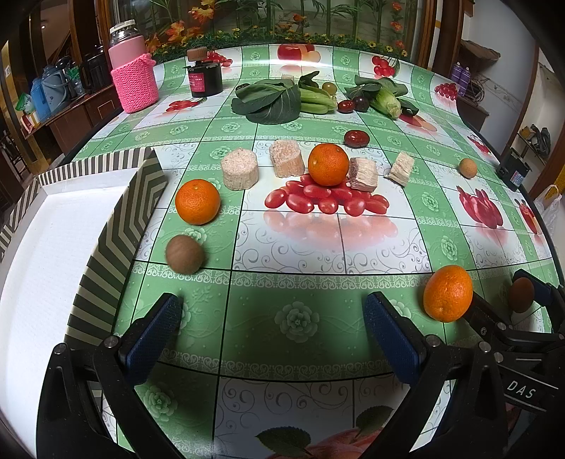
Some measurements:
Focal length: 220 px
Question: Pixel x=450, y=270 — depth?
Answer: It's 8.9 cm away.

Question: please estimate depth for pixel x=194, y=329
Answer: It's about 10.3 cm away.

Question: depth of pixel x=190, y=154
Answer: Around 19.5 cm.

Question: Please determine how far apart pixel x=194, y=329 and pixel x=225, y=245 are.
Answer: About 5.5 cm.

